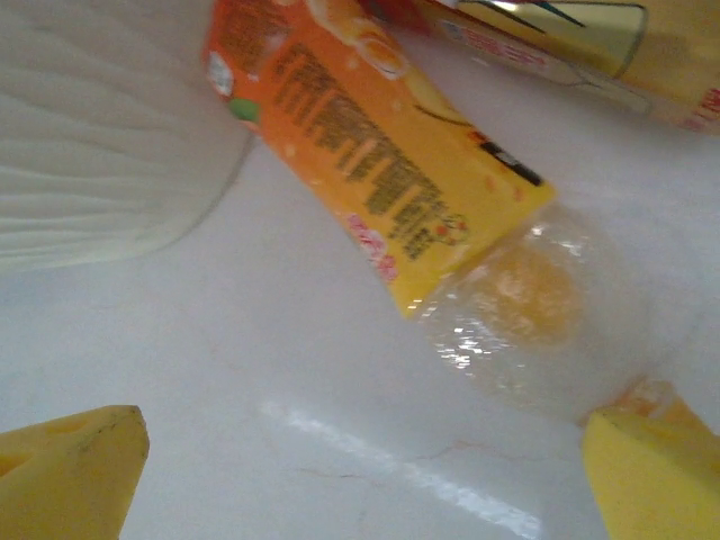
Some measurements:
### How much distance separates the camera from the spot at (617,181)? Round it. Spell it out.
Sixteen centimetres.

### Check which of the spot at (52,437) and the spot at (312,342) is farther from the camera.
The spot at (312,342).

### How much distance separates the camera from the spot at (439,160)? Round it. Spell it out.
Twelve centimetres.

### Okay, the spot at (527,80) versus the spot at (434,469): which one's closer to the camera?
The spot at (527,80).

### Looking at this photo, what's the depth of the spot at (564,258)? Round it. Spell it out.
Sixteen centimetres.

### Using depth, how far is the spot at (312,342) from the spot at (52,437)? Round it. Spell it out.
Fourteen centimetres.

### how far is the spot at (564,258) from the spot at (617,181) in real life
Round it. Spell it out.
Three centimetres.

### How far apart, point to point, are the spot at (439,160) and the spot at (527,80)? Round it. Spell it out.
Seven centimetres.

